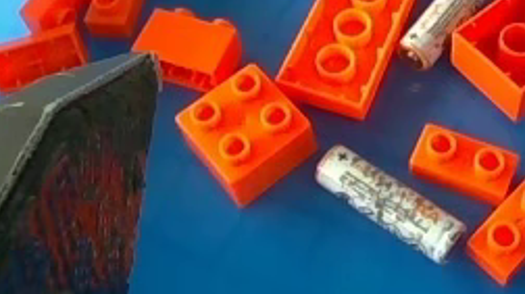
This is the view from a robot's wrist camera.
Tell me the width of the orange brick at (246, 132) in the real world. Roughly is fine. 0.03 m.
